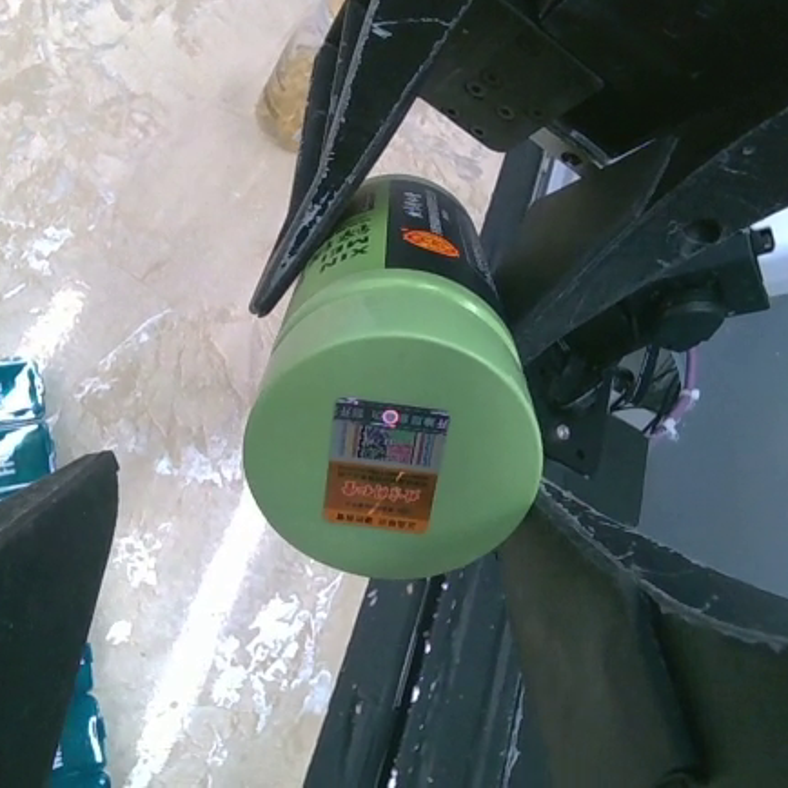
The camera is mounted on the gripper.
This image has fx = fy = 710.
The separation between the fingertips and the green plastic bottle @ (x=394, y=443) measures 40 millimeters.
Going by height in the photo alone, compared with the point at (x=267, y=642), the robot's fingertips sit higher.
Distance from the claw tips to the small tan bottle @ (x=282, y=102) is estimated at 325 millimeters.
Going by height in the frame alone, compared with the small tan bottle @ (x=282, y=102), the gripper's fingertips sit lower.
